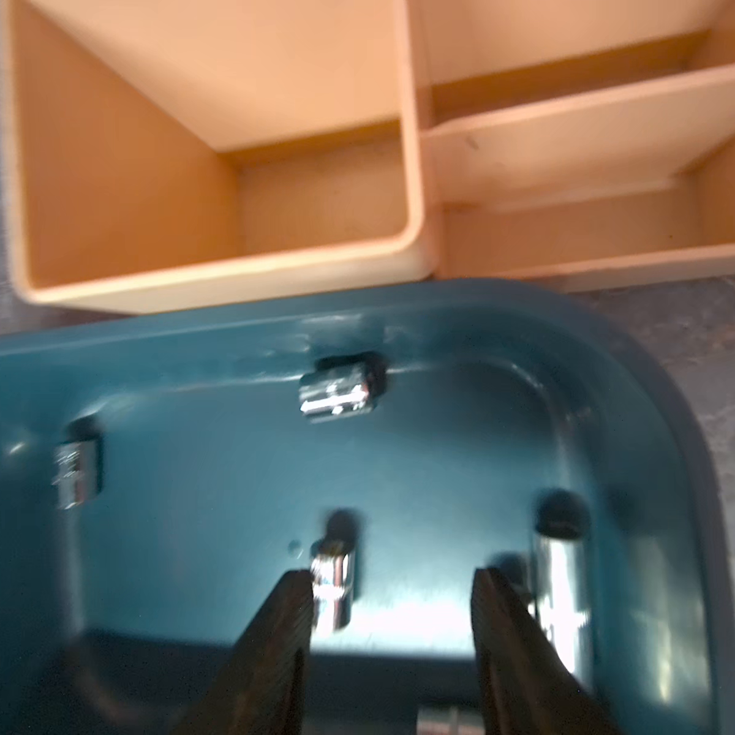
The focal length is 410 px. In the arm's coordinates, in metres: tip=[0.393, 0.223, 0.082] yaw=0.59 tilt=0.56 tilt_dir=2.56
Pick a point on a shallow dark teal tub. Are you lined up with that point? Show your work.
Shallow dark teal tub: pixel (40, 618)
Where the gripper would land: (426, 512)
Offset right in the picture ≈ -0.165 m
Offset up in the picture ≈ -0.050 m
Picture right, in the arm's axes = (cos(yaw), sin(yaw)) = (cos(0.59), sin(0.59)) = (0.831, 0.556)
Picture up, in the arm's axes = (-sin(yaw), cos(yaw)) = (-0.556, 0.831)
Move = offset right × picture right + offset up × picture up = -0.165 × (0.831, 0.556) + (-0.050) × (-0.556, 0.831) = (-0.109, -0.133) m
New position = tip + move = (0.393, 0.223) + (-0.109, -0.133) = (0.284, 0.090) m
Distance to move = √((-0.109)² + (-0.133)²) = 0.172 m
Lined up (within 0.02 m)? 0.172 ≥ 0.02, so no
